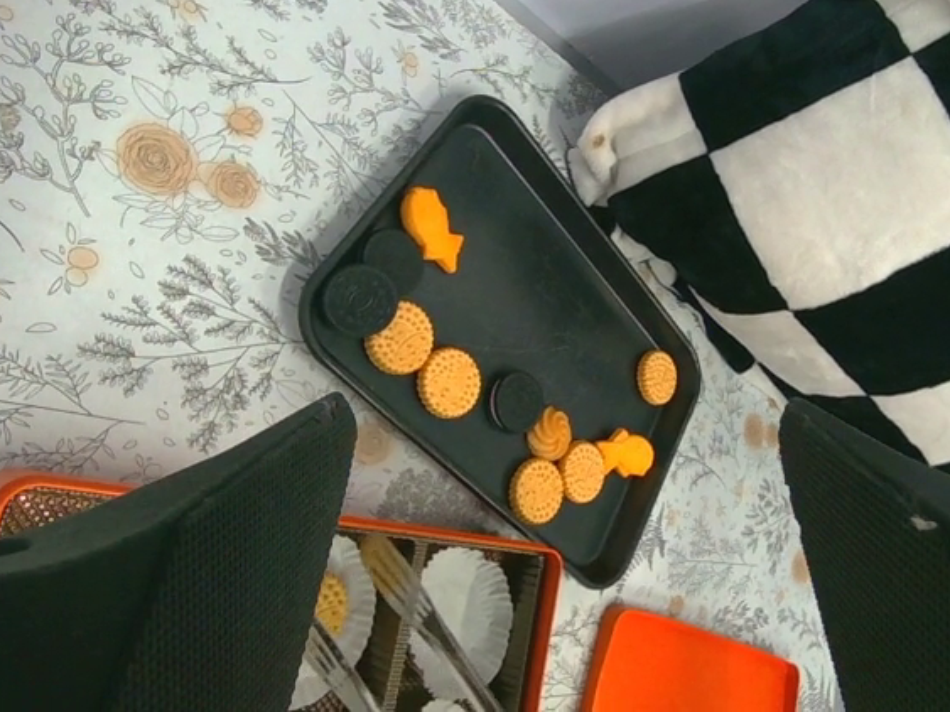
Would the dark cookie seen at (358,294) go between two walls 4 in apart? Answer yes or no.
Yes.
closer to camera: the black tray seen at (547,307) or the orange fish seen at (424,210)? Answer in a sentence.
Depth-wise, of the black tray seen at (547,307) and the orange fish seen at (424,210), the nearer is the orange fish.
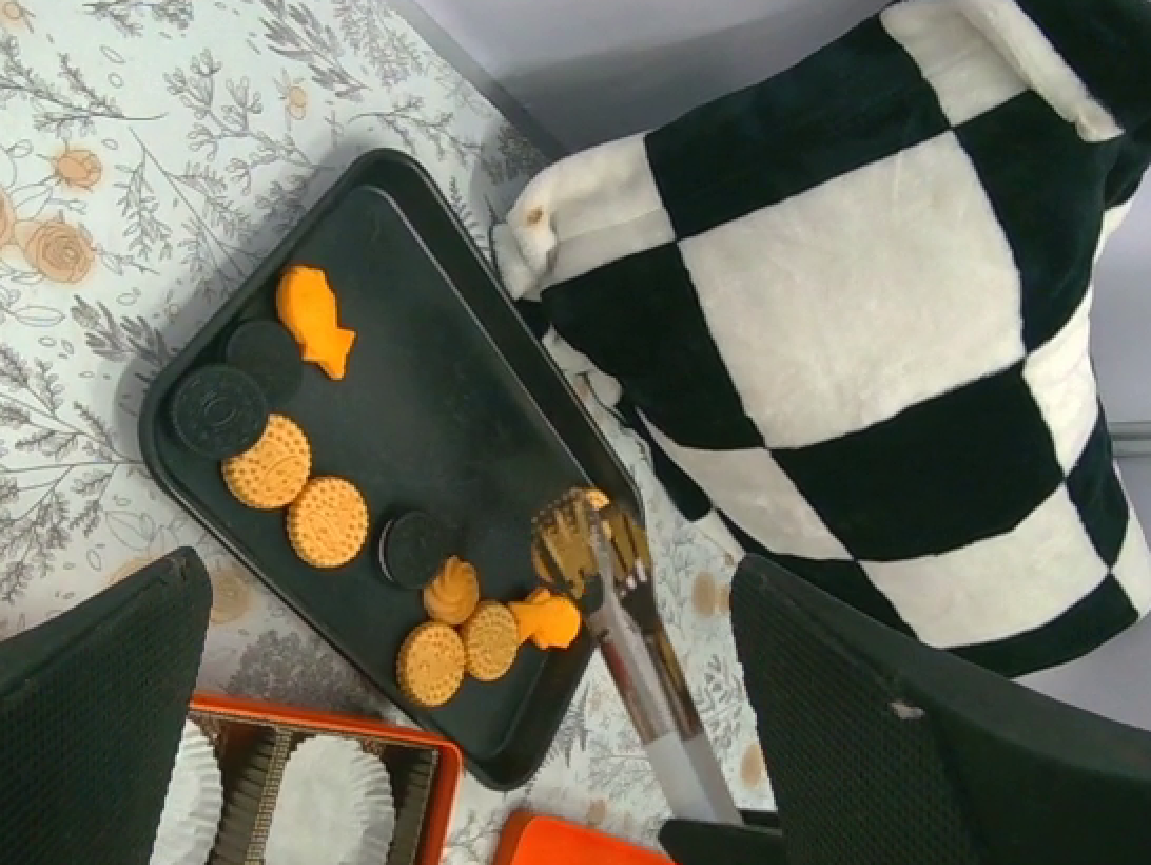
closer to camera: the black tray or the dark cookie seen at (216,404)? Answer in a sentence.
Depth-wise, of the black tray and the dark cookie seen at (216,404), the nearer is the dark cookie.
